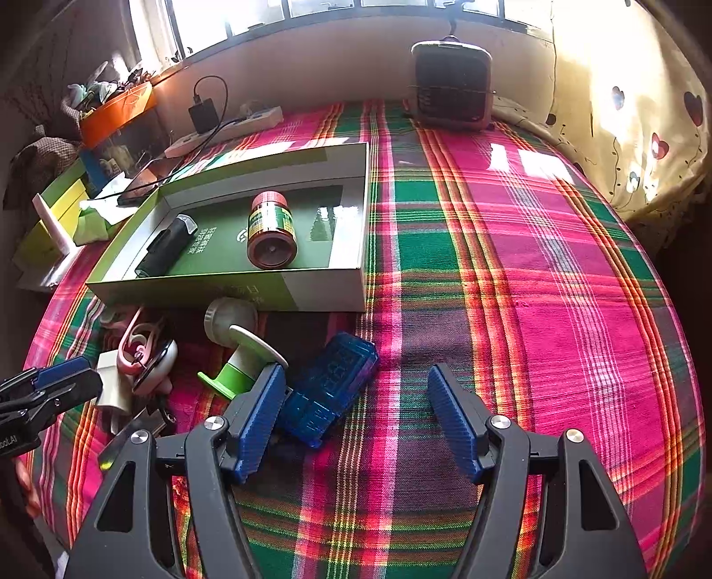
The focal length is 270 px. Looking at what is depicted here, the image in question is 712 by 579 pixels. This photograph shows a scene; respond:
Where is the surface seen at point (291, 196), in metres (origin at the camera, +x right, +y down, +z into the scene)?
(-0.055, -0.091, 0.227)

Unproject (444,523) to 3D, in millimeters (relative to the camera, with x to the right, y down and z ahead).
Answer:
(38, 94, 81)

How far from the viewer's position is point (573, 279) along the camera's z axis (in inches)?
5.70

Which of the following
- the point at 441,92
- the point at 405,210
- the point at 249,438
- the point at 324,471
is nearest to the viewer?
the point at 249,438

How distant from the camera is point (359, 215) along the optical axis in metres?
0.20

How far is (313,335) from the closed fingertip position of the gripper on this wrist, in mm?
32

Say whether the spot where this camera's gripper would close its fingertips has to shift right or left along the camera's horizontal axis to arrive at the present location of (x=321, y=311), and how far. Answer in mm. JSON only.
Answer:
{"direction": "left", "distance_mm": 19}

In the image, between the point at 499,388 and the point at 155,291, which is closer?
the point at 499,388

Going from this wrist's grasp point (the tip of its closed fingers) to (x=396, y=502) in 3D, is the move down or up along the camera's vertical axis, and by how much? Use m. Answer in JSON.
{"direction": "down", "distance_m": 0.049}

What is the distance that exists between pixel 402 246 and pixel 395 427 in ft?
0.37

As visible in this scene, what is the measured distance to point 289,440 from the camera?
0.367ft

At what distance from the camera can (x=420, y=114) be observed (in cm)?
31.3

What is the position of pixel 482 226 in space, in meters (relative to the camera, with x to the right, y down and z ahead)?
(0.095, -0.054, 0.183)

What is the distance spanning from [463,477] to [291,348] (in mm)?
106

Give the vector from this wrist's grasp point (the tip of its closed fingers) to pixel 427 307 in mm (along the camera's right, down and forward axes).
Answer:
(39, -32, 18)

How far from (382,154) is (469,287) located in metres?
0.20

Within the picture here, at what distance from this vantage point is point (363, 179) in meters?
0.23

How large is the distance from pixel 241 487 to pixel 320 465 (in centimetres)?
4.1

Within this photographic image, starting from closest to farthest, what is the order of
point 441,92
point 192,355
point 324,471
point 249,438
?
point 249,438, point 324,471, point 192,355, point 441,92

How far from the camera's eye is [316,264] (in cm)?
17.4

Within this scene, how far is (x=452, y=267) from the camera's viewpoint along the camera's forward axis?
0.531ft

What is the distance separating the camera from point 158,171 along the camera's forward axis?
0.34m

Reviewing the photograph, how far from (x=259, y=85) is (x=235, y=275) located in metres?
0.56

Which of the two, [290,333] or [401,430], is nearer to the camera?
[401,430]

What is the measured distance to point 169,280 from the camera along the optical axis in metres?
0.14

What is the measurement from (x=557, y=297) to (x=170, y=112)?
83.5cm

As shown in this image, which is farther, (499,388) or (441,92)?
(441,92)
